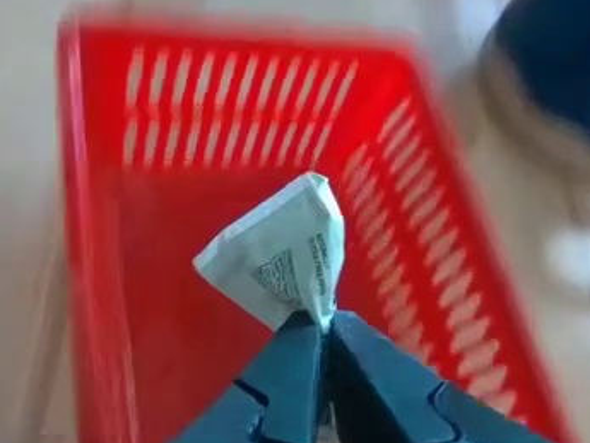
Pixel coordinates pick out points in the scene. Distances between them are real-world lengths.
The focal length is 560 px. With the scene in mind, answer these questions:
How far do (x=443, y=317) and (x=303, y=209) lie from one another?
8.5 centimetres

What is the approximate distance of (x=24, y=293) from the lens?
16.4cm

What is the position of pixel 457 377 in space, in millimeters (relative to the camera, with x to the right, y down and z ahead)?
(48, 46, 163)

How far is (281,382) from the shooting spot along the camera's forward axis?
7.3 cm

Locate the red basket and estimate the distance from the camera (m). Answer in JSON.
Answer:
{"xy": [149, 113], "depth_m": 0.177}

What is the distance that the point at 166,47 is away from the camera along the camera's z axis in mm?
162

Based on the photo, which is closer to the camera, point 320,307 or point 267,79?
point 320,307

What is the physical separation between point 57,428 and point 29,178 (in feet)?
0.266

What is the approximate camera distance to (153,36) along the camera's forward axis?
0.159m

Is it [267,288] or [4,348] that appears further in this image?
[4,348]

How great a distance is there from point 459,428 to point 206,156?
0.151 metres

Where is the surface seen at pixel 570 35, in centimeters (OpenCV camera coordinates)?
(11.3, -7.6, 23.4)

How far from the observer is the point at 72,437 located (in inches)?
5.87

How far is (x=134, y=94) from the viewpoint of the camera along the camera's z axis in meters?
0.171

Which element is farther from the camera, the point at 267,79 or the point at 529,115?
the point at 529,115

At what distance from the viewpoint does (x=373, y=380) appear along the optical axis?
7.8 centimetres

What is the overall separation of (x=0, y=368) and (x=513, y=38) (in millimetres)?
245

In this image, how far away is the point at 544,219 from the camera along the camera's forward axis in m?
0.251
